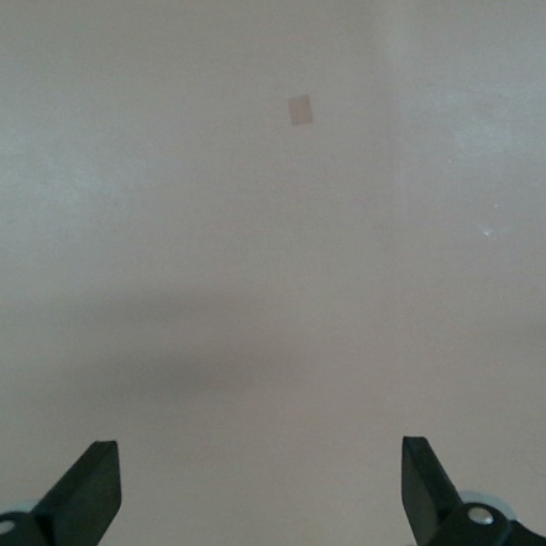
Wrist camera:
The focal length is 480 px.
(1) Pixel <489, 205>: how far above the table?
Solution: 0.0 cm
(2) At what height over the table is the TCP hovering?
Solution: 39.0 cm
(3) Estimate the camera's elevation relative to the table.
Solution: 54.2 cm
